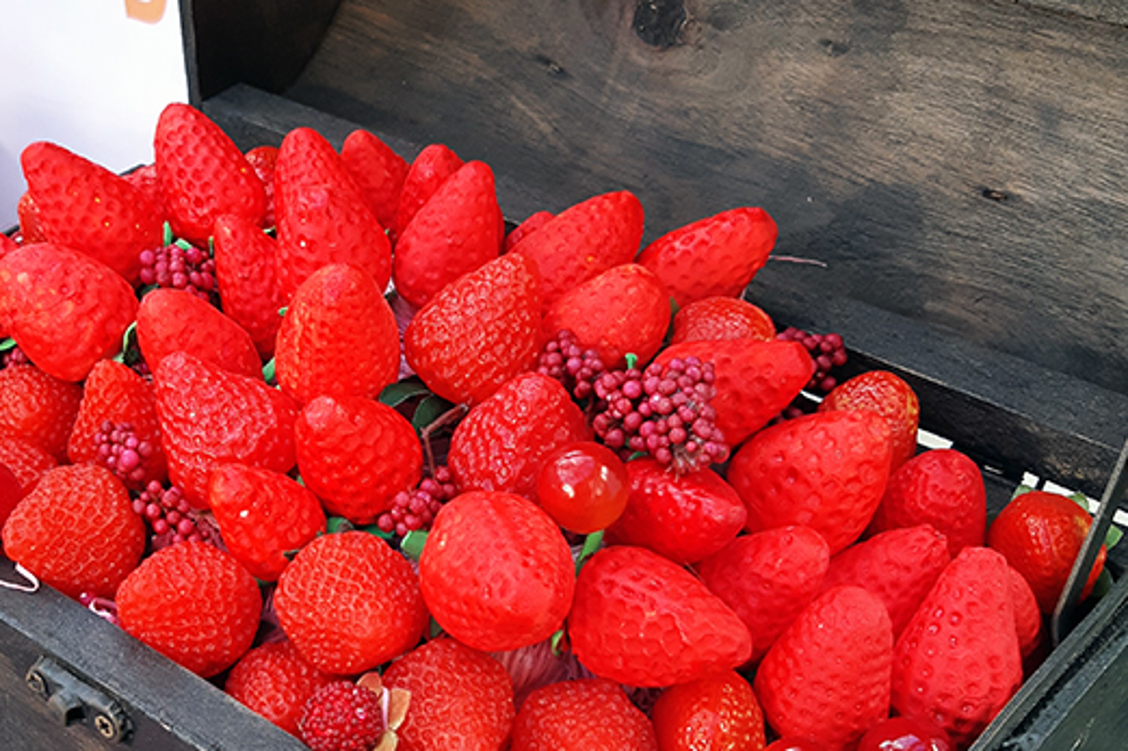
Prompt: If you measured the red strawberry near x=960, y=648 with a tape, what would you get along its longest side, in cm?
Response: 4.7

Prompt: Looking at this photo, what's the depth of the red strawberry near x=960, y=648, in cm?
Response: 52.2

Prompt: What is the depth value of the pile of strawberry near x=479, y=507, in cm?
Response: 52.2

